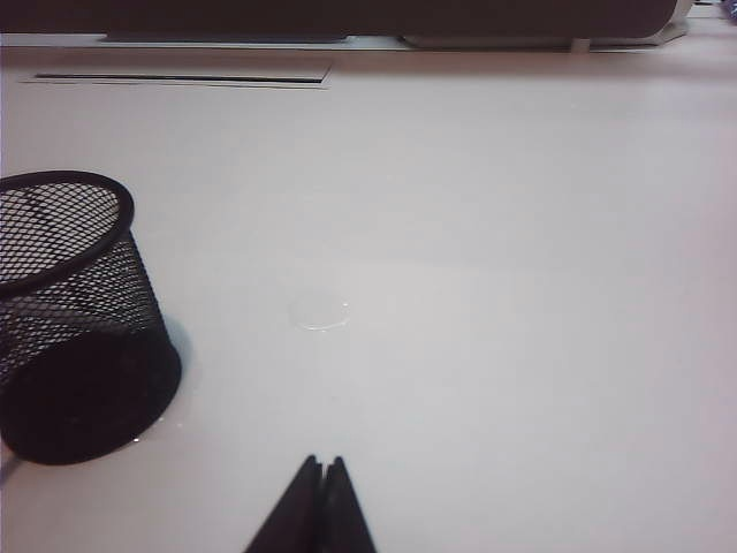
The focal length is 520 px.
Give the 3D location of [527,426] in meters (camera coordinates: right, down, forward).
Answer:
(0.070, 0.069, 0.239)

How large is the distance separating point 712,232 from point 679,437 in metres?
0.187

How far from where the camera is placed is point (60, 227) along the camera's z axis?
0.806 feet

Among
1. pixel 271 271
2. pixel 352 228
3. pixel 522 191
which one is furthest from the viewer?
pixel 522 191

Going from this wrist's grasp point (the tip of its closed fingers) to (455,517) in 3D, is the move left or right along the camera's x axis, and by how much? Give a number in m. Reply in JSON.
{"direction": "right", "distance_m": 0.040}

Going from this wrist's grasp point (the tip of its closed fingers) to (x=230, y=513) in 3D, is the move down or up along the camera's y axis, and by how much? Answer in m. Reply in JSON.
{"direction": "down", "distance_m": 0.058}

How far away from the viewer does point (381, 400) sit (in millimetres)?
252

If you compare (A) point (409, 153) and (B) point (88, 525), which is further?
(A) point (409, 153)

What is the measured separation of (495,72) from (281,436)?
54.2cm

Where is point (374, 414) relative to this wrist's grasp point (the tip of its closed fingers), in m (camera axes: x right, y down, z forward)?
(0.009, 0.028, 0.150)

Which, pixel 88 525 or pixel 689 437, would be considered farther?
pixel 689 437

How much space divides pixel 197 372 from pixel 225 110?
1.212ft

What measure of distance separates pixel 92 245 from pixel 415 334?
163mm

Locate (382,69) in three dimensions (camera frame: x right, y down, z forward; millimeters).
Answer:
(10, -254, 650)

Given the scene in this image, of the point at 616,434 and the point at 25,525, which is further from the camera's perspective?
the point at 616,434

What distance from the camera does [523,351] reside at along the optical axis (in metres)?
0.275

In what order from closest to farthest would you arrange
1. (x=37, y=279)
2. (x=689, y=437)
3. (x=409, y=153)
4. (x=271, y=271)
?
(x=37, y=279) < (x=689, y=437) < (x=271, y=271) < (x=409, y=153)

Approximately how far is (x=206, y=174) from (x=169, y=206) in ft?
0.180

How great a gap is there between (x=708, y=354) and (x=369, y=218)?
0.224 metres

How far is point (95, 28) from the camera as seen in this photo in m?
0.747

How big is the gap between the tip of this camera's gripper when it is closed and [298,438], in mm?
147

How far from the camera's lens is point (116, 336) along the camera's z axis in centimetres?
22.4

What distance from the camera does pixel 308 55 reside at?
2.293 feet

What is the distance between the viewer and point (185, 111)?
55.3 cm

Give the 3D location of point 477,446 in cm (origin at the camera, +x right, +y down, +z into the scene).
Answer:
(4.5, 7.6, 23.1)

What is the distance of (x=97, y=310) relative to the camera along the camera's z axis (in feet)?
0.684

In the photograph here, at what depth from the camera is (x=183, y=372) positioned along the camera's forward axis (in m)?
0.268
